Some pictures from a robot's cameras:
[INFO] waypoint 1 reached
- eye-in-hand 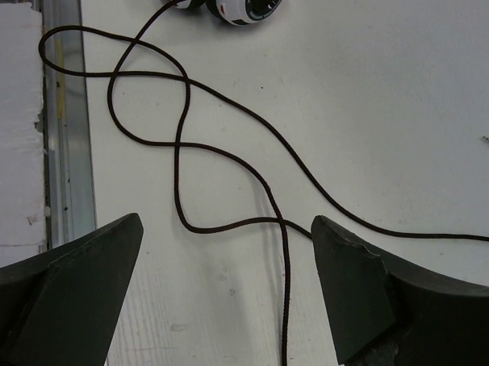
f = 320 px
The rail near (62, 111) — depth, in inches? 12.4
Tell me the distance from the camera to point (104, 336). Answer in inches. 4.3
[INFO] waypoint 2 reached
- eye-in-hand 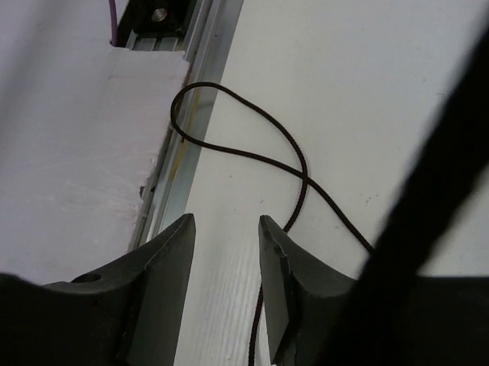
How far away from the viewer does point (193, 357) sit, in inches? 9.6
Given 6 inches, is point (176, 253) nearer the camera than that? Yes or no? yes
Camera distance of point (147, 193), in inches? 12.0
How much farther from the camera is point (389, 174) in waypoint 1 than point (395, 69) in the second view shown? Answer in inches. 1.7
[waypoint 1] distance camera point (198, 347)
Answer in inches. 9.8
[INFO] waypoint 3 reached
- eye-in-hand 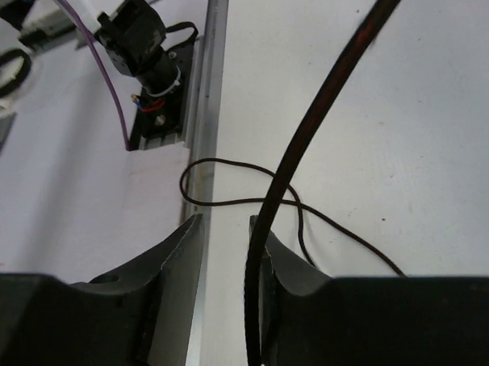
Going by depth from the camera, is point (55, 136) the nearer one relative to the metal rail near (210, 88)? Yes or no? no
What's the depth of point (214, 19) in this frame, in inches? 23.6
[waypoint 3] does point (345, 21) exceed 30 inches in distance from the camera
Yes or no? no
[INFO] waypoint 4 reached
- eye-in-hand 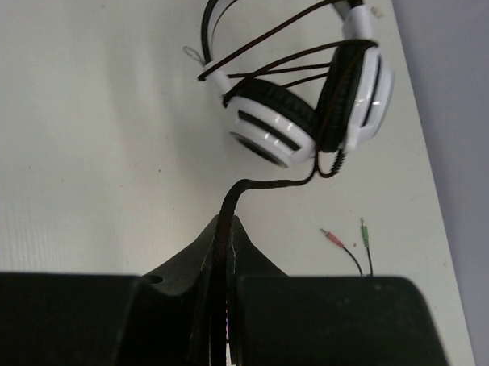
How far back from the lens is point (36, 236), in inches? 13.8
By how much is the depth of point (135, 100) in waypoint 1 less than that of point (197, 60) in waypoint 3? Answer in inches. 8.5
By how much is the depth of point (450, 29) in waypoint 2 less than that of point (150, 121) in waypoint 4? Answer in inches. 5.5
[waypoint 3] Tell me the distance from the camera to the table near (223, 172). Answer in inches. 15.7
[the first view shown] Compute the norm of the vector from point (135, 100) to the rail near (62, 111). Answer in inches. 2.9
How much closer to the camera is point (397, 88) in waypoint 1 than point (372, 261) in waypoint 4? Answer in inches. 5.5
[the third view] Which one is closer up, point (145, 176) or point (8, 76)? point (145, 176)
